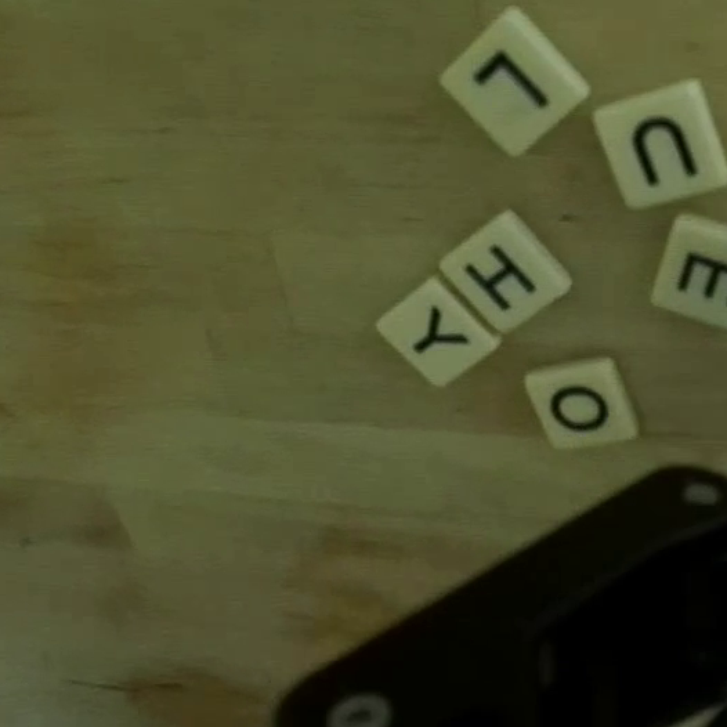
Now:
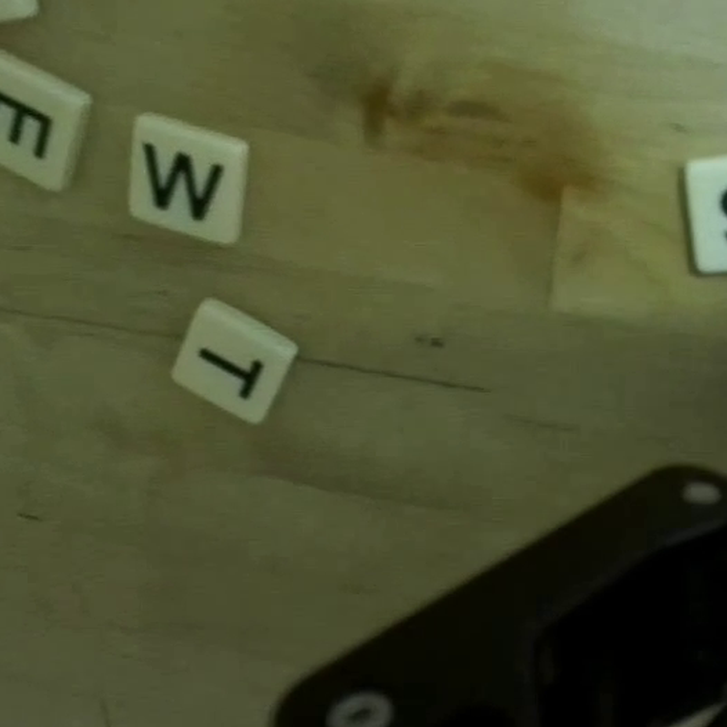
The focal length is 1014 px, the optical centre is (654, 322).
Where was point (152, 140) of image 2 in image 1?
out of view
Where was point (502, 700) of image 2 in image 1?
on the gripper
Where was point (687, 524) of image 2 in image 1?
on the gripper
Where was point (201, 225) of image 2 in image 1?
out of view
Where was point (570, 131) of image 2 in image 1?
out of view
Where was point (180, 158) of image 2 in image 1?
out of view
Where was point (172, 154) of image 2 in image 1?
out of view
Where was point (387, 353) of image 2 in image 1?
out of view
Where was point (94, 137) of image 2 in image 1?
out of view
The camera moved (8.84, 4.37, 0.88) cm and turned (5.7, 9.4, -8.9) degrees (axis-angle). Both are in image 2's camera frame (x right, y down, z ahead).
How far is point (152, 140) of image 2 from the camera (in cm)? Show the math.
Match in image 1: out of view, so can't triangulate
Depth: about 17.0 cm
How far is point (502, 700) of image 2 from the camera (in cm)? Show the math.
Match in image 1: it moves with the camera, so can't triangulate
Depth: about 8.9 cm
